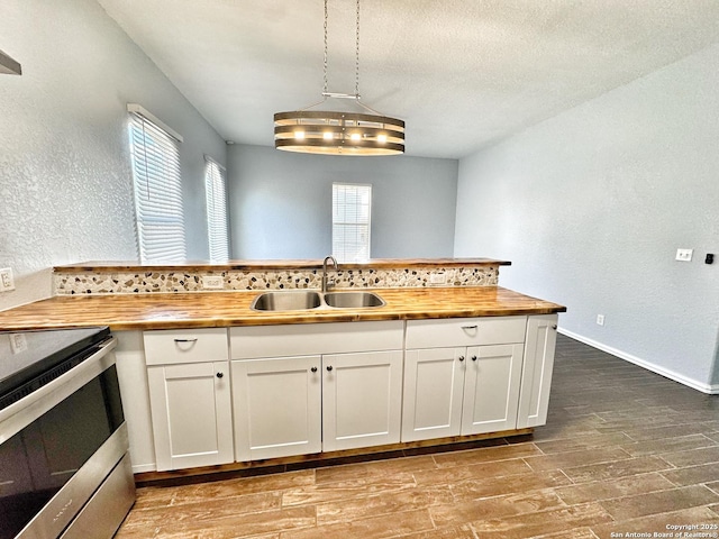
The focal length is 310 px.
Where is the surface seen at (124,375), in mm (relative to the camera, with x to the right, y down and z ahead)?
(-1083, 488, 1438)

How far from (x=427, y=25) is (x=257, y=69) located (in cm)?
155

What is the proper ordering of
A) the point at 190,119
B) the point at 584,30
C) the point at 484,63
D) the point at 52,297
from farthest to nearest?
the point at 190,119, the point at 484,63, the point at 584,30, the point at 52,297

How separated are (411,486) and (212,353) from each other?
1212mm

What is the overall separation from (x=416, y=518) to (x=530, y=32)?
10.1ft

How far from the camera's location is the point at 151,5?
2.01 metres

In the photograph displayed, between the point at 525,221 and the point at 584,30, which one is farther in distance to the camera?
the point at 525,221

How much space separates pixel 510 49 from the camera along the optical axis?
246cm

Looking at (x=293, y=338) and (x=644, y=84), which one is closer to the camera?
(x=293, y=338)

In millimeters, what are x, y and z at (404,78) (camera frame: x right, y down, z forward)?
(430, -1810, 2953)

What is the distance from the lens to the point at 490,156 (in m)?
5.45

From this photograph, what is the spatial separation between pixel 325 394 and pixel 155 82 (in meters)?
3.06

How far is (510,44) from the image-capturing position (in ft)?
7.79

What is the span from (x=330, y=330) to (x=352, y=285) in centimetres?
59

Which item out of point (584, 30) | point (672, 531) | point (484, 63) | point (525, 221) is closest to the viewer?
point (672, 531)

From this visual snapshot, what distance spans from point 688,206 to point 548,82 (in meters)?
1.62

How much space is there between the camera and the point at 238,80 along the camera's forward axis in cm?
306

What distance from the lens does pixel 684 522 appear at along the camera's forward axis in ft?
4.65

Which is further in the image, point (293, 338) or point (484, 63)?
point (484, 63)

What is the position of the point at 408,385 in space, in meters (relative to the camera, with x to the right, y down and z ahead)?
(0.27, 0.64, 1.72)

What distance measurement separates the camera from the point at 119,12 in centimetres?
211

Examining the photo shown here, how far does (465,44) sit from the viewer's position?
2.39m

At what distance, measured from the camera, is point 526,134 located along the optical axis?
14.8ft
